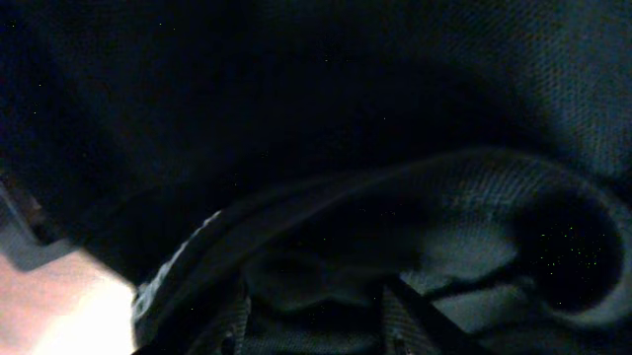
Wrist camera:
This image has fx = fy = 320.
### What distance is the spot at pixel (314, 96) from the camera at (millimeters)?
98 millimetres.

### What's the range from the camera to the spot at pixel (104, 315) (millimeters)?
239 millimetres.

### From where this photo was taken, how far away is the spot at pixel (45, 331) (millimeters)?
311 millimetres.

### depth from camera for the spot at pixel (268, 330)
(Unit: millimeters)
122 millimetres.

